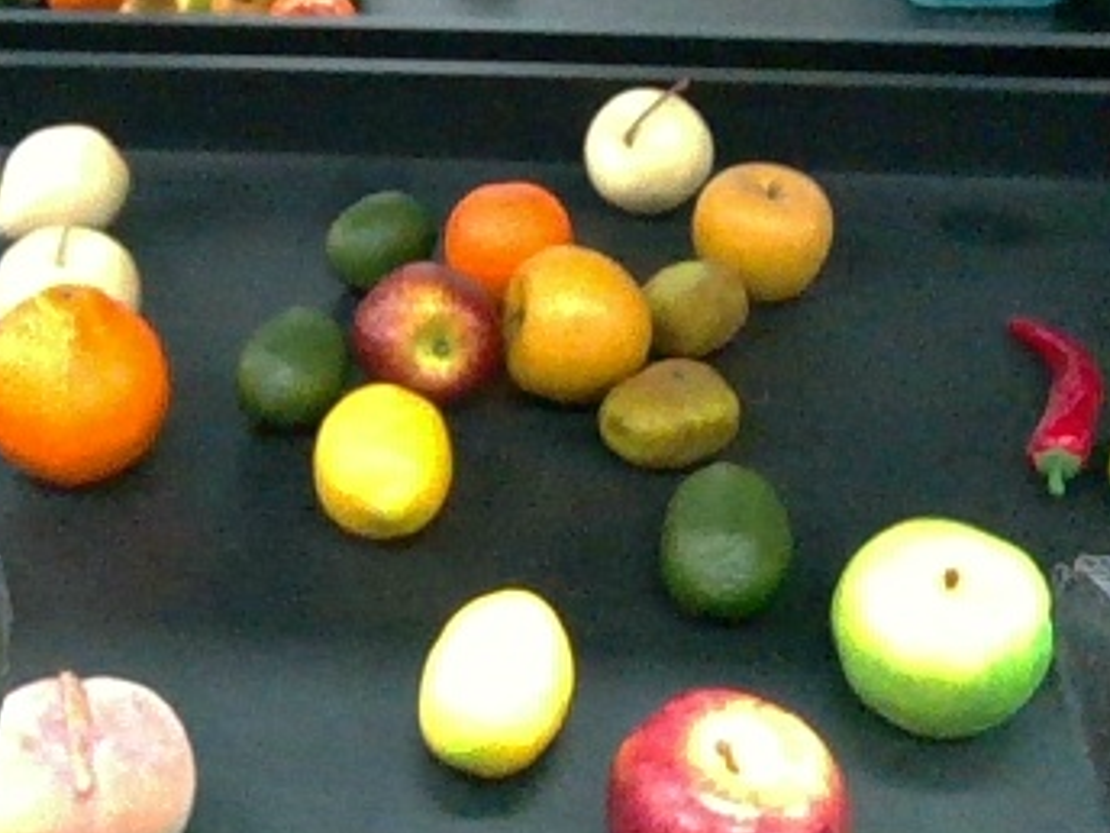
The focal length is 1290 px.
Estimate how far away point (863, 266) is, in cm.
87.0
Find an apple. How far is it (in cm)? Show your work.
Pixel: (727, 821)
Endpoints: (608, 821), (850, 821)
Span in pixels = 850 - 608 = 242 px
Real span: about 8.1 cm
Distance = focal length * real span / span in pixels = 1290 * 8.1 / 242 = 43.2 cm
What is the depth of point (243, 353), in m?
0.711
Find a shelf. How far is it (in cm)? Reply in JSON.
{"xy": [905, 401], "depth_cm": 73.4}
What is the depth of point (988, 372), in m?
0.760
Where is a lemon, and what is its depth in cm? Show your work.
Pixel: (498, 686)
Endpoints: (455, 771), (541, 597)
Span in pixels = sqrt((541 - 455)^2 + (771 - 597)^2) = 194 px
Real span: about 8.0 cm
Distance = focal length * real span / span in pixels = 1290 * 8.0 / 194 = 53.2 cm
